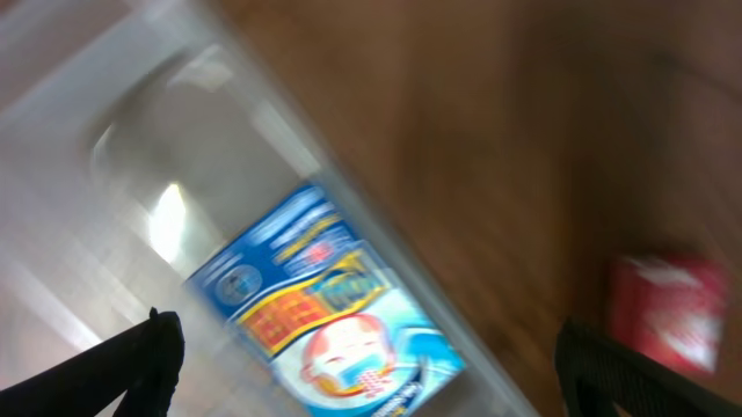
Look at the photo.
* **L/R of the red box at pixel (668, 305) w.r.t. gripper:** Right
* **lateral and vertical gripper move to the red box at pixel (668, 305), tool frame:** Right: 23.0 centimetres, down: 11.6 centimetres
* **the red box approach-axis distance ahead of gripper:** 15.9 centimetres
